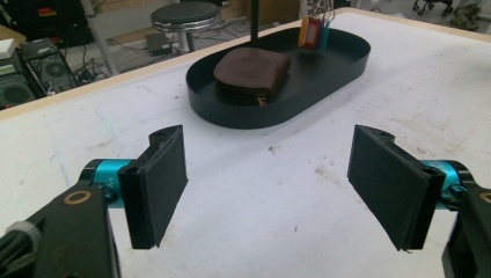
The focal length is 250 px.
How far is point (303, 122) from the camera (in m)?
0.284
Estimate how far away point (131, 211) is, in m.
0.073
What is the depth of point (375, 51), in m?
0.428
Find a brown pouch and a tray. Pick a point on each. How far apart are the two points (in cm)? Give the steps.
Brown pouch: at (251, 70), depth ≈ 32.2 cm
Tray: at (322, 71), depth ≈ 37.6 cm
Difference in the image plane ≈ 10.8 cm
Depth difference = 37.6 − 32.2 = 5.4 cm
Total distance = √(difference in the image plane² + depth difference²) = √(10.8² + 5.4²) = 12.1 cm
